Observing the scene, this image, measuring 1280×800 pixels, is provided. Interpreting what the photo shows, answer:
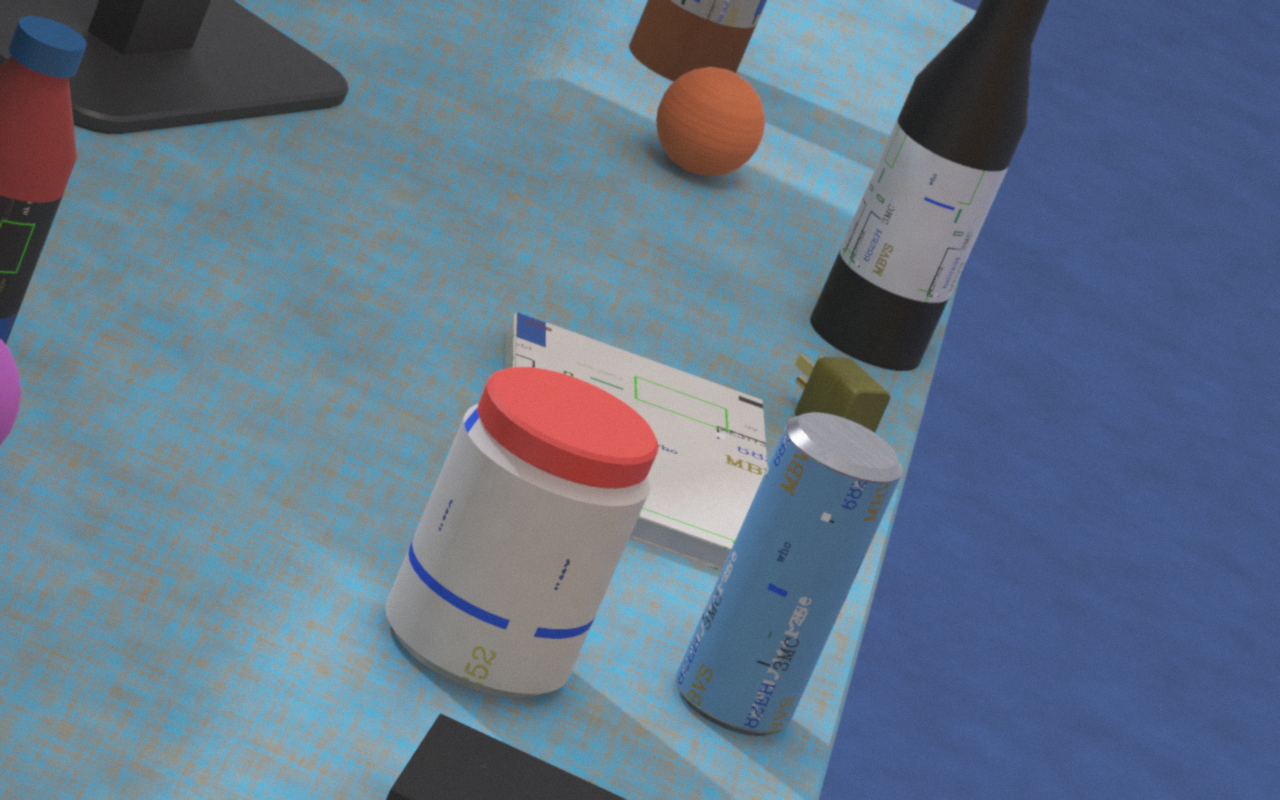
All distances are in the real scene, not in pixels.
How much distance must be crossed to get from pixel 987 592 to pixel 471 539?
8.444ft

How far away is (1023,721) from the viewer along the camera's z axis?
189.30 inches

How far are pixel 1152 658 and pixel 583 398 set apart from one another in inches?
101.35

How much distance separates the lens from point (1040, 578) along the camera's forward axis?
5087 mm

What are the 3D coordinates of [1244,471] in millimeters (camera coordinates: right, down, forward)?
(553, 65, 5501)

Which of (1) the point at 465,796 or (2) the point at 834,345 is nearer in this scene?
(1) the point at 465,796

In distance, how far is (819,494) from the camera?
2.508 metres

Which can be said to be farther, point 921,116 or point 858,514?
point 921,116

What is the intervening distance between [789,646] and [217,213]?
452 mm

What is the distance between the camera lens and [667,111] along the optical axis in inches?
123.04

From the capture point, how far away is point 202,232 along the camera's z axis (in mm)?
2821

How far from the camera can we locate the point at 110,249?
276.1cm

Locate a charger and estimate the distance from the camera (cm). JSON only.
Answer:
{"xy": [840, 391], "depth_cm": 287.2}

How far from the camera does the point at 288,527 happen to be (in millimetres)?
2567

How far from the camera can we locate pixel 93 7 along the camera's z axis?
3000 millimetres

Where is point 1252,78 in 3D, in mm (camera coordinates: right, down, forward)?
(671, -352, 6592)

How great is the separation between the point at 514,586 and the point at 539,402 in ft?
0.252

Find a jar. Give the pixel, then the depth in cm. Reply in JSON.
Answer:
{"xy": [523, 533], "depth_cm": 246.1}

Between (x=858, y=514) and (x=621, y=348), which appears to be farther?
(x=621, y=348)
